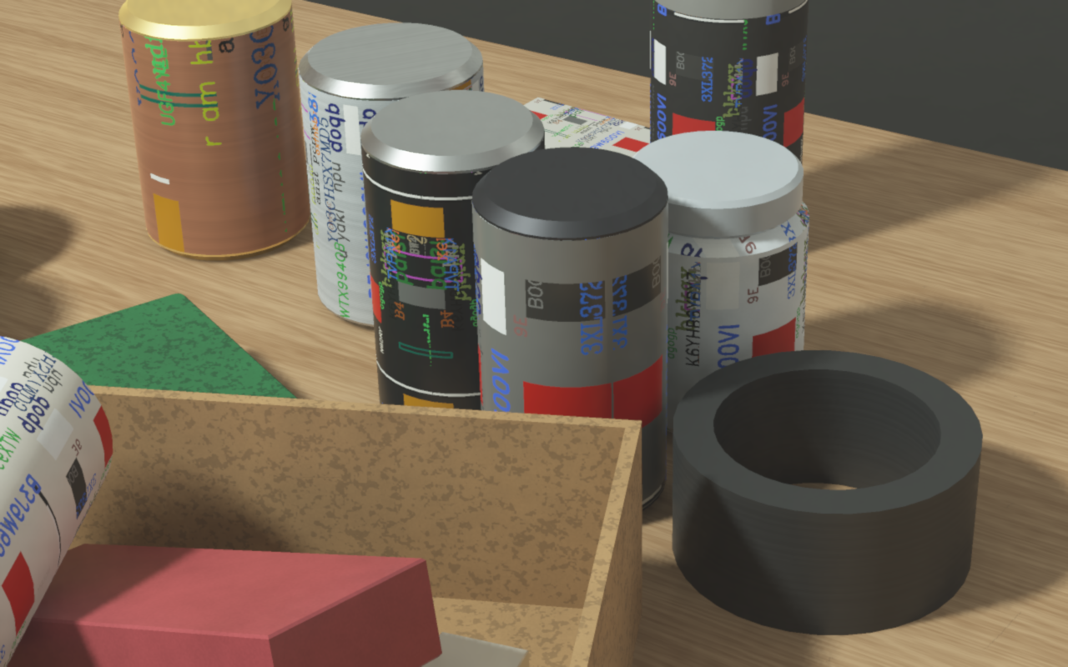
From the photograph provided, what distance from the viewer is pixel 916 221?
3.097ft

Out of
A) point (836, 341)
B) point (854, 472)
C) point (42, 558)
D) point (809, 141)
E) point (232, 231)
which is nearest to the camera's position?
point (42, 558)

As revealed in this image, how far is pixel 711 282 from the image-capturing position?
75.1 centimetres

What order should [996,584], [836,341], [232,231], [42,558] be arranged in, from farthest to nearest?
1. [232,231]
2. [836,341]
3. [996,584]
4. [42,558]

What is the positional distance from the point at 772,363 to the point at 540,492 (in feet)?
0.373

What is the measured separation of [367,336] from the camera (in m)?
0.866

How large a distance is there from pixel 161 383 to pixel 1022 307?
356 mm

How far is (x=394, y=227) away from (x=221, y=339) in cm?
9.4

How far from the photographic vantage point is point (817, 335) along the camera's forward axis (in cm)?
85.7

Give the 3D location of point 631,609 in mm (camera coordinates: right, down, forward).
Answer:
(31, 87, 663)

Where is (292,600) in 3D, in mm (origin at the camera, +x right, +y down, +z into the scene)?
(-67, 74, 581)

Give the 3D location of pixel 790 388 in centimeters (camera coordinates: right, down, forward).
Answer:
(9.1, 1.9, 74.2)

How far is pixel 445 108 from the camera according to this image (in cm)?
76.2

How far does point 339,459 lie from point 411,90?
7.46 inches

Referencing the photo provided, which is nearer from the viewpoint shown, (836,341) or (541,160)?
(541,160)

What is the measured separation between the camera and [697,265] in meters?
0.749

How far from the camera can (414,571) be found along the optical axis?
23.57 inches

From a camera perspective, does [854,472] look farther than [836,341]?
No

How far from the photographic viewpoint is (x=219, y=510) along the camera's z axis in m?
0.701

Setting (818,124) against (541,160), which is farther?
(818,124)

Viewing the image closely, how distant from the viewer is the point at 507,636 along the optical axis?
685 millimetres

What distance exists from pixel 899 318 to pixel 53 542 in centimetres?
39.4

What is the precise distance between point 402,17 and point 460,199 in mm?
2543
